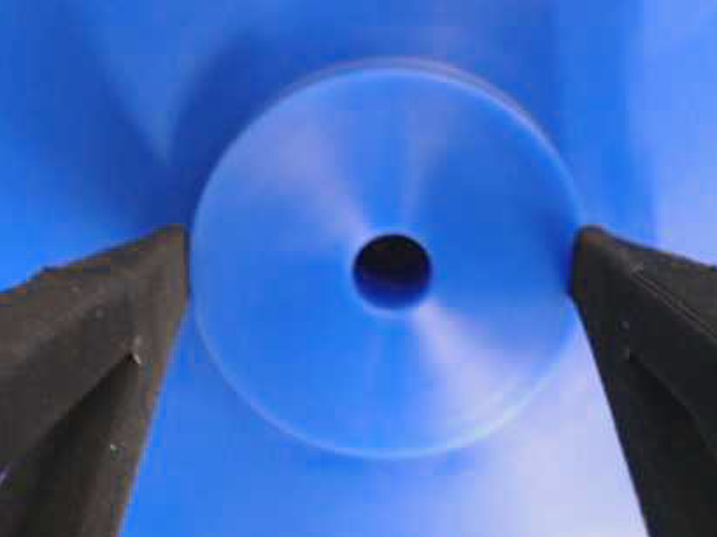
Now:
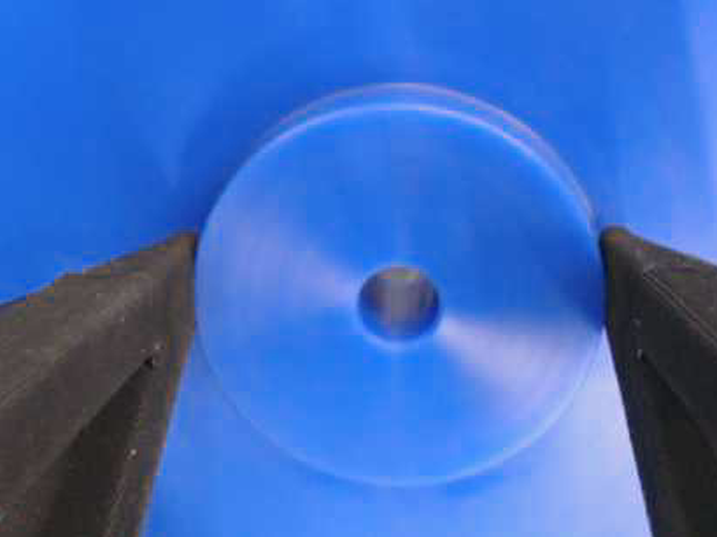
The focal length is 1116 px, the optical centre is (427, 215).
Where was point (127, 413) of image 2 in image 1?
on the gripper
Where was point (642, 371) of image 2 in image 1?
on the gripper
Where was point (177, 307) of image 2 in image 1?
moved
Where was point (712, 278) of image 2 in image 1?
on the gripper
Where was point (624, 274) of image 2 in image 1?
on the gripper
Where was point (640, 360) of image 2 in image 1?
on the gripper
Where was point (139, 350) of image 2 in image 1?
on the gripper
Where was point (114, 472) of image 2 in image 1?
on the gripper
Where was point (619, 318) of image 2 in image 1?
on the gripper
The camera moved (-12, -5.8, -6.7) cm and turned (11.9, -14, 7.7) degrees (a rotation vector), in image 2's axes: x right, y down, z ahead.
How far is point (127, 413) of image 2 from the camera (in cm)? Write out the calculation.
In image 1: it moves with the camera, so can't triangulate
Estimated depth: about 14.3 cm
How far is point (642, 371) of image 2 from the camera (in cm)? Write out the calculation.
In image 1: it moves with the camera, so can't triangulate
Estimated depth: about 13.8 cm
